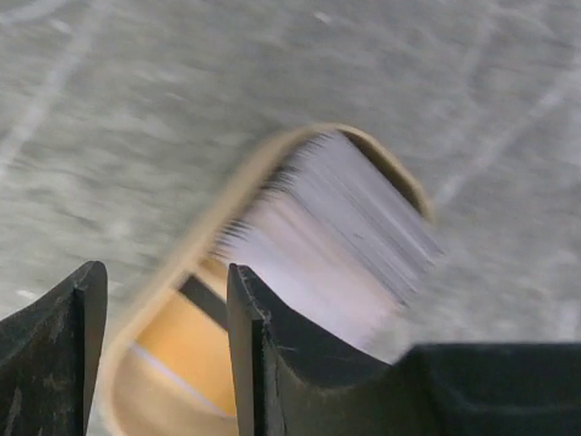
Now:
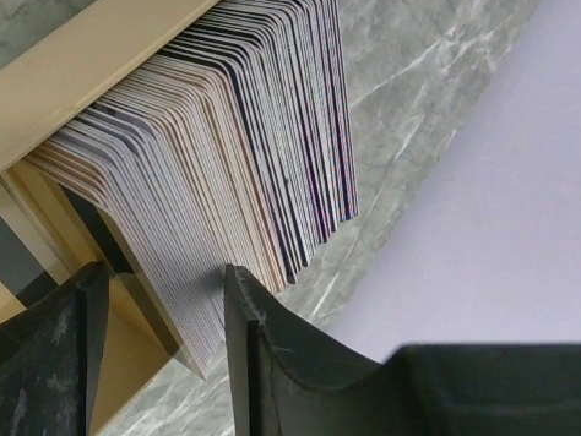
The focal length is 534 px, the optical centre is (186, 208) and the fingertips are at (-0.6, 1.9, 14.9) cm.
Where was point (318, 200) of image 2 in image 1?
[398, 246]
